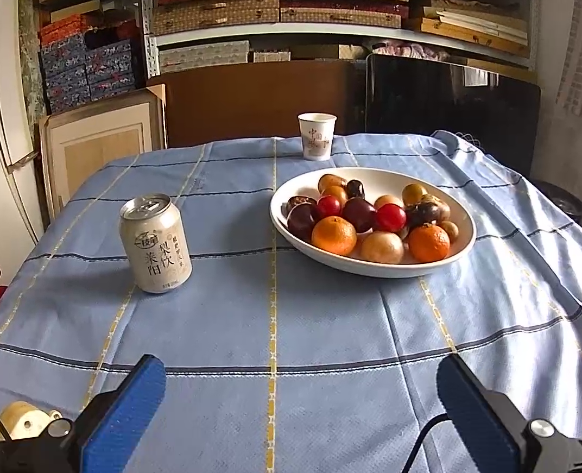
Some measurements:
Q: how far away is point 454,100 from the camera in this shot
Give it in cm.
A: Approximately 129.2 cm
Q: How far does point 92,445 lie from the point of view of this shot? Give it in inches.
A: Approximately 2.3 in
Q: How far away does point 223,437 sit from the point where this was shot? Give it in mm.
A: Approximately 198 mm
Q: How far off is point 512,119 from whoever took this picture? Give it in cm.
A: Approximately 132.5 cm
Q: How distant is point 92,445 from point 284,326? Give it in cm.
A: Approximately 23.9 cm
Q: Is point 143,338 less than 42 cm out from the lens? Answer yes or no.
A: Yes
